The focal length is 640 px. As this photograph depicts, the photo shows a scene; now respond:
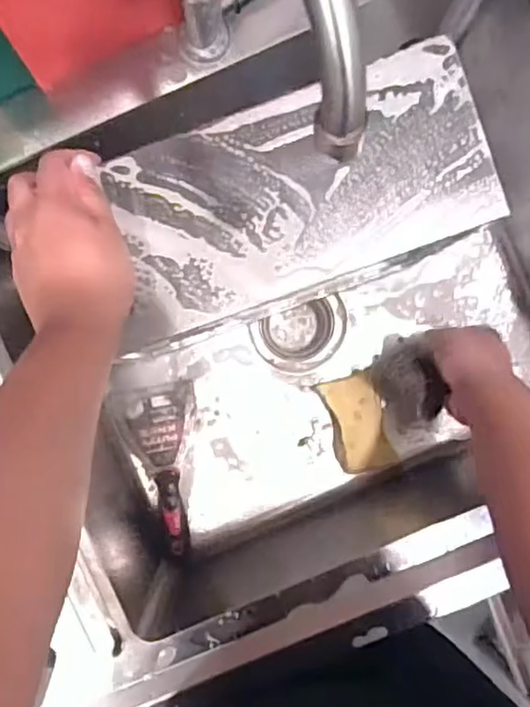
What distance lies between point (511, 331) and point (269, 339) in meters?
0.28

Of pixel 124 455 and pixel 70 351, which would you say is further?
pixel 124 455

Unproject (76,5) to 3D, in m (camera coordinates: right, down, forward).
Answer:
(-0.134, -0.246, 0.466)

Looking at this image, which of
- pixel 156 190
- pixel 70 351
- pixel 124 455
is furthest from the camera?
pixel 124 455

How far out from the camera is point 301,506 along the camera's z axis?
2.445ft

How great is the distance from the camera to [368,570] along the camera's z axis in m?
0.53

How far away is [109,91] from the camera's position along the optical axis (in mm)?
536

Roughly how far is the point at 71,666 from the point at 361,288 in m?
0.50

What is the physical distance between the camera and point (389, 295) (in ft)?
2.51

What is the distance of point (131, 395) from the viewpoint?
73.3cm

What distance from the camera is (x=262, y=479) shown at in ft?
2.45

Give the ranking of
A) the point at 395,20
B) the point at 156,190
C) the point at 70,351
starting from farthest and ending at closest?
the point at 395,20, the point at 156,190, the point at 70,351

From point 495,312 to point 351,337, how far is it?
0.16m

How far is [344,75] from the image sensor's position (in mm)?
252

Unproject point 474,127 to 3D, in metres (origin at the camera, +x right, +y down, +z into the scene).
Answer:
(0.152, -0.164, 0.491)

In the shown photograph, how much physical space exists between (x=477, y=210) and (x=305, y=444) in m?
0.35

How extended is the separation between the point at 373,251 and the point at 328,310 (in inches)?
11.01

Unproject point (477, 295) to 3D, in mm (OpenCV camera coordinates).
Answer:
(243, -65, 758)

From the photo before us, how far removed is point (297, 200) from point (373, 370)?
325mm

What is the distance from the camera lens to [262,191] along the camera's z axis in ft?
1.59

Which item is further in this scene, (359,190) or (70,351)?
(359,190)

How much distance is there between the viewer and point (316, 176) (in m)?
0.49

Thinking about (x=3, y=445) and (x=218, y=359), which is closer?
(x=3, y=445)
